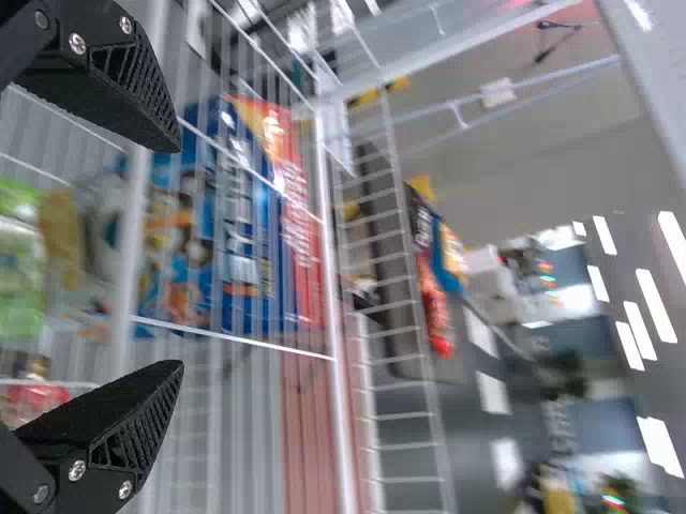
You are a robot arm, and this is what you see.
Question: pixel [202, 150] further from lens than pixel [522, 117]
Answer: nope

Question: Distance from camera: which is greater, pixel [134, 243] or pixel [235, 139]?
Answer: pixel [235, 139]

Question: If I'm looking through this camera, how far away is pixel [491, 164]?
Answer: 1723mm

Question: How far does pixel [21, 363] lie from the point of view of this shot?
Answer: 624mm

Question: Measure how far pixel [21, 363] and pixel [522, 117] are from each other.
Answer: 1733mm

